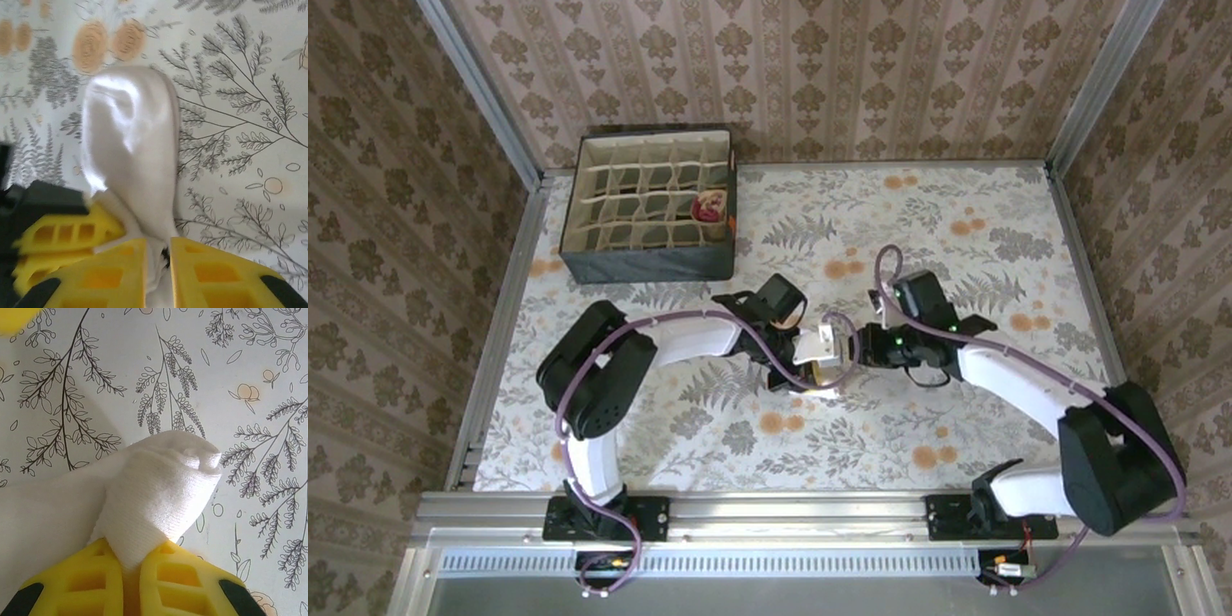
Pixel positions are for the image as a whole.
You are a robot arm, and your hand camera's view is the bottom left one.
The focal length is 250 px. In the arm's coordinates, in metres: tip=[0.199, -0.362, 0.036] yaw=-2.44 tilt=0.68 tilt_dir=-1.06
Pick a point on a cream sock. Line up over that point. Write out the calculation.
Cream sock: pixel (162, 481)
Spot straight below the gripper: (123, 547)
Gap right in the image: about 0.007 m
Gap up in the image: about 0.024 m
Image right, in the arm's axes = (cos(yaw), sin(yaw)) = (cos(-2.44), sin(-2.44)) = (-0.764, -0.645)
Image up, in the arm's axes = (-sin(yaw), cos(yaw)) = (0.645, -0.764)
Move = gap right * image right + gap up * image up = 0.007 * (-0.764, -0.645) + 0.024 * (0.645, -0.764) = (0.010, -0.023) m
Target = tip + move = (0.199, -0.362) + (0.010, -0.023) = (0.209, -0.385) m
Distance to move = sqrt(0.010^2 + (-0.023)^2) = 0.025 m
Lined up already (within 0.02 m)? 0.025 >= 0.02, so no
